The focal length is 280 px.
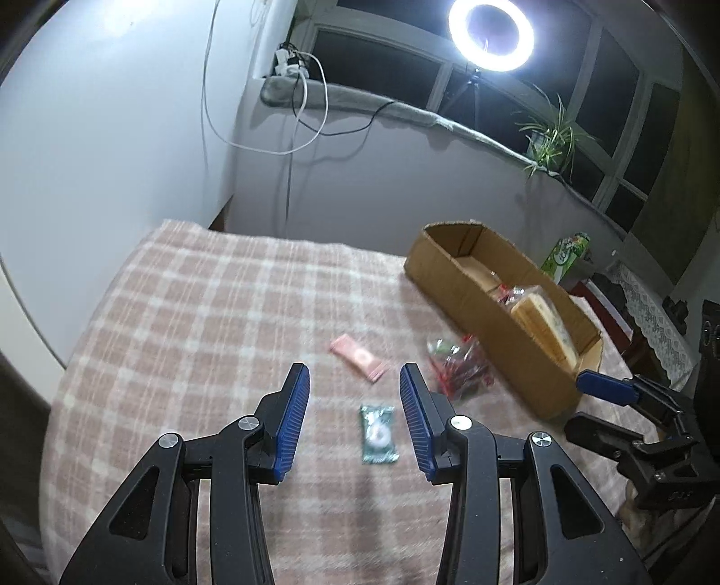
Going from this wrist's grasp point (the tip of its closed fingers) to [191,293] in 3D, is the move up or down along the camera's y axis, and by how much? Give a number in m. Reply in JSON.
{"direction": "up", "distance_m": 0.041}

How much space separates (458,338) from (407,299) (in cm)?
7.0

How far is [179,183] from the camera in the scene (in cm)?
32.6

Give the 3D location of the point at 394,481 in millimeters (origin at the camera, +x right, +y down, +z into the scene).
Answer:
(26, 121, 154)

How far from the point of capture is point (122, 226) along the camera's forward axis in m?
0.208

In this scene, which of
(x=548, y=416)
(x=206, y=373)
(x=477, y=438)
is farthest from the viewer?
(x=548, y=416)

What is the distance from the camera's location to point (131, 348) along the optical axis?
6.46 inches

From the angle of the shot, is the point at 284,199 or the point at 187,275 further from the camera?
the point at 284,199

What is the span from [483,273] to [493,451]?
363mm

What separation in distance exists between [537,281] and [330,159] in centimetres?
53.0

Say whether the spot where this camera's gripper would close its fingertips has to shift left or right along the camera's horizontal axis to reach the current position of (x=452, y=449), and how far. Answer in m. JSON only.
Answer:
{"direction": "right", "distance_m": 0.029}

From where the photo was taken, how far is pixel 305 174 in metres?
0.634

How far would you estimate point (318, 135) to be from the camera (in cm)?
56.8

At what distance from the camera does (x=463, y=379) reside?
197 millimetres

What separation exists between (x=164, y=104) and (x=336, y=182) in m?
0.489

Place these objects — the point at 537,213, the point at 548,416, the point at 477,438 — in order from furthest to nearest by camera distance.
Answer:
the point at 537,213
the point at 548,416
the point at 477,438

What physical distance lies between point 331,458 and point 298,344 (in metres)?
0.096

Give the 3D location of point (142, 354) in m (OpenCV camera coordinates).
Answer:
(-0.165, 0.043, 0.165)

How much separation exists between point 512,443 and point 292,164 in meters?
0.693

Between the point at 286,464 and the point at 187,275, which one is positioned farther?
the point at 187,275

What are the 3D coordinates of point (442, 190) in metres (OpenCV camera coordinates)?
(0.237, -0.297, 0.685)

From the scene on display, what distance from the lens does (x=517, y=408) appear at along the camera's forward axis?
0.730 ft

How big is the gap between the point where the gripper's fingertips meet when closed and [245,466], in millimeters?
78

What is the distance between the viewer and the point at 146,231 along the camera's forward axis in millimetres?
265

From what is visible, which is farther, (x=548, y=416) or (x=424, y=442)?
(x=548, y=416)

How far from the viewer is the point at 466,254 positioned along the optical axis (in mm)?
410

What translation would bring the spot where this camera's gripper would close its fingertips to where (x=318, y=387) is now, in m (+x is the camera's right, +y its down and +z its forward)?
(-0.027, 0.030, 0.066)
